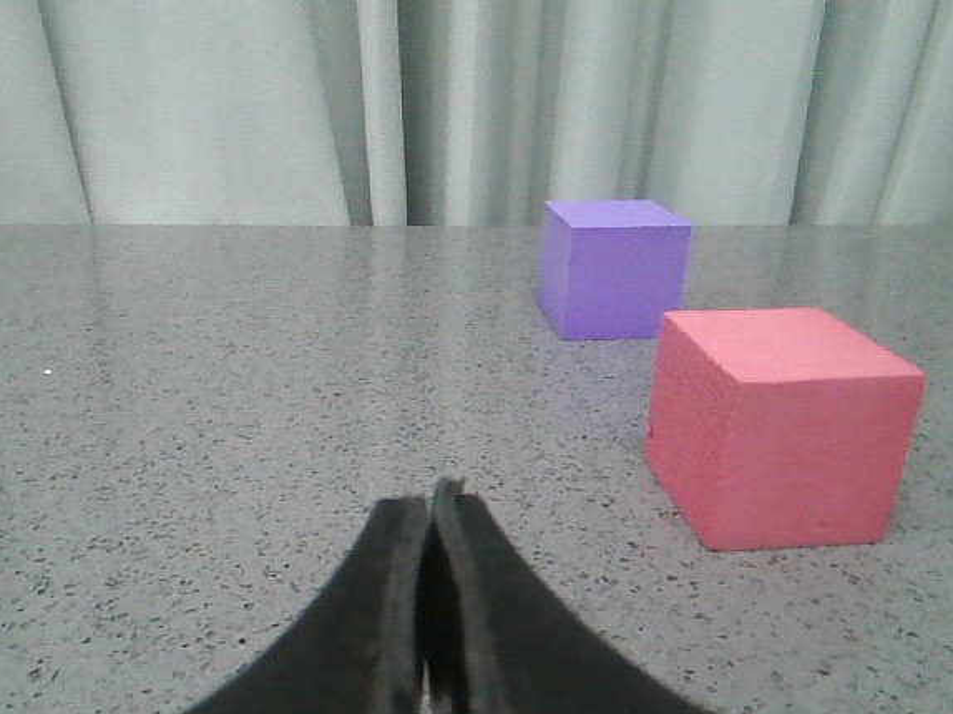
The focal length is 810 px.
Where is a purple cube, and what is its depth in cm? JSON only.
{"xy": [615, 256], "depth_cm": 40.4}
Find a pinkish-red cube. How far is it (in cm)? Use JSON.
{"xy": [781, 424], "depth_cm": 24.0}
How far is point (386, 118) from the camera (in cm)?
61.5
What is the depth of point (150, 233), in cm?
60.1
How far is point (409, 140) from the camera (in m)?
0.648
